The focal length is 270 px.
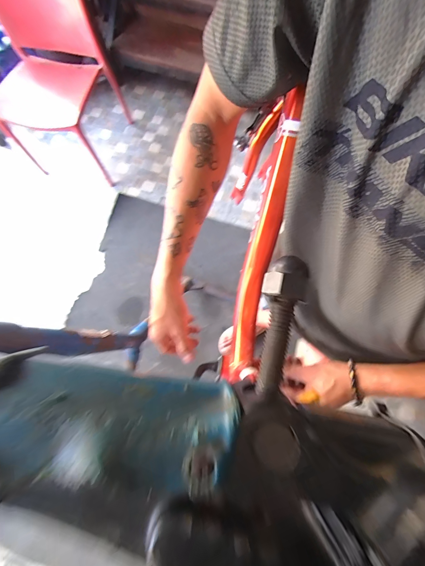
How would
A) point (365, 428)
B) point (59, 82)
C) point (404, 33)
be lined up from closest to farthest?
point (365, 428) → point (404, 33) → point (59, 82)

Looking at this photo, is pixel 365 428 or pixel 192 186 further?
pixel 192 186

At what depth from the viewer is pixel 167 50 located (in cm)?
147.2

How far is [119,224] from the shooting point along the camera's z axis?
1.54 meters

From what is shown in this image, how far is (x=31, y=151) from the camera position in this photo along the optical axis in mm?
1391

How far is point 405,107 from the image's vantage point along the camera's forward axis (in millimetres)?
176

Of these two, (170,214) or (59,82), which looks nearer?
(170,214)

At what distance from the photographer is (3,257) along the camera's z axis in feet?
6.08

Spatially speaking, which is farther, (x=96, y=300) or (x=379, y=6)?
(x=96, y=300)

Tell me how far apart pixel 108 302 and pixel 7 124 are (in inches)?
36.60

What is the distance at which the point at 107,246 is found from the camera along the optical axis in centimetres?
150.1

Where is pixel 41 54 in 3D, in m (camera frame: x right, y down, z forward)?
(-0.772, -1.034, 1.164)

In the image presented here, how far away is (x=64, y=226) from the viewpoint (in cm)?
182.6

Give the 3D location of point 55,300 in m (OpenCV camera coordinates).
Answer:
(-1.210, 0.130, 2.098)

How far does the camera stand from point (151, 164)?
1620 mm

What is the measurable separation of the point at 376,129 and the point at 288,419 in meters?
0.20

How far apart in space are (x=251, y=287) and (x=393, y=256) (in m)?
0.23

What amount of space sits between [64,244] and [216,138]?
192.1 cm

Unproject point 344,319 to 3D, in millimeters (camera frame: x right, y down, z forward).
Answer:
(180, 48, 379)

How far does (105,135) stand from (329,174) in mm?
1798

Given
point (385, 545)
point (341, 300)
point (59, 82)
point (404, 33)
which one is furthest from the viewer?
point (59, 82)

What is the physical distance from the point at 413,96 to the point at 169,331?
38.4 centimetres

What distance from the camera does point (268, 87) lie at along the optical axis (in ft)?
0.83
